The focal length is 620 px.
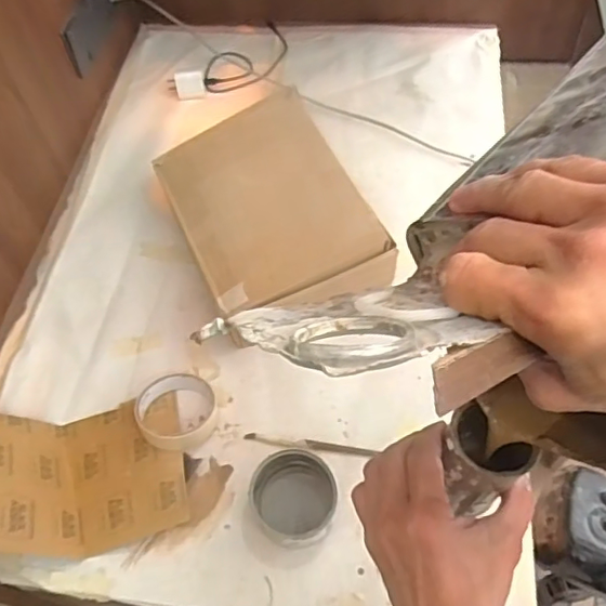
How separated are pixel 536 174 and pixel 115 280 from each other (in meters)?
0.63

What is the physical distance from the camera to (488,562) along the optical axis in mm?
353

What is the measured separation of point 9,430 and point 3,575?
0.451ft

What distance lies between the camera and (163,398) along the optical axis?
0.69 metres

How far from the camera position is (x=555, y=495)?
64.8 cm

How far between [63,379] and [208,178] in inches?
11.32

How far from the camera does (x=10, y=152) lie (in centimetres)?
75.2

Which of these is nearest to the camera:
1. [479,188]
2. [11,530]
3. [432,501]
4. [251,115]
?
[479,188]

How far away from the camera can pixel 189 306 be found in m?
0.76

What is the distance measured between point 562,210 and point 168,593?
525 mm

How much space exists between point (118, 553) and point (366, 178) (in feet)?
1.83

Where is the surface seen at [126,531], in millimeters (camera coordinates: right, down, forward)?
(-173, 223, 603)

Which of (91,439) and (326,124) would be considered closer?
(91,439)

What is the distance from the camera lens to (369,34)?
40.34 inches

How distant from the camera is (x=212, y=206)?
0.71 m

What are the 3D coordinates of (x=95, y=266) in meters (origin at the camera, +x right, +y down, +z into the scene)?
(-0.265, -0.046, 0.790)

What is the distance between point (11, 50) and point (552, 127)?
26.66 inches

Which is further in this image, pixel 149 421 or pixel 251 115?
pixel 251 115

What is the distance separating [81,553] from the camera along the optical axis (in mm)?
603

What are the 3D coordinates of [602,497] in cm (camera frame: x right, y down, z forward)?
(30.2, 19.6, 62.4)

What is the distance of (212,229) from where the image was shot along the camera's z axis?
0.70m

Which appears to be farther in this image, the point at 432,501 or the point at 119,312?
the point at 119,312

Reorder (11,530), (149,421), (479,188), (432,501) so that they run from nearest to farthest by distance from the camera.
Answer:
(479,188) → (432,501) → (11,530) → (149,421)
